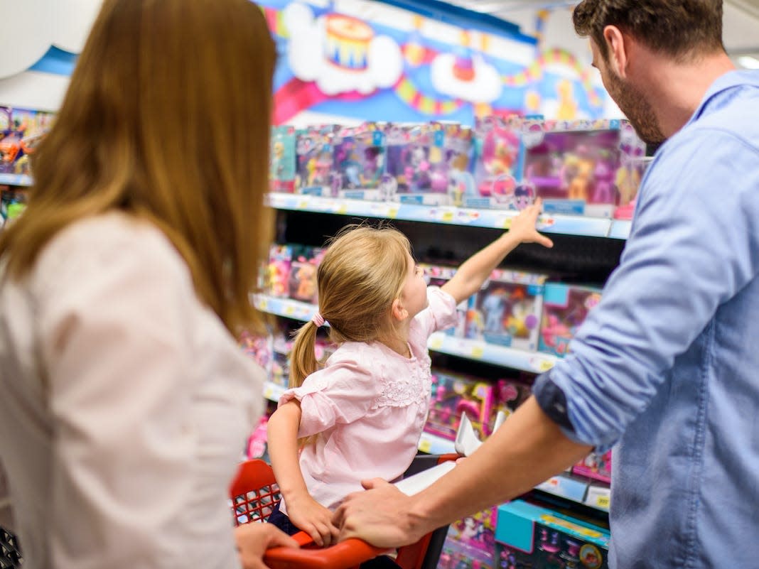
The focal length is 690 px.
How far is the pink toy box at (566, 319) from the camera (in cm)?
213.5
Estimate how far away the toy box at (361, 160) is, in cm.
270.5
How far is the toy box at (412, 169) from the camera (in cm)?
248.6
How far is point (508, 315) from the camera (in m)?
2.250
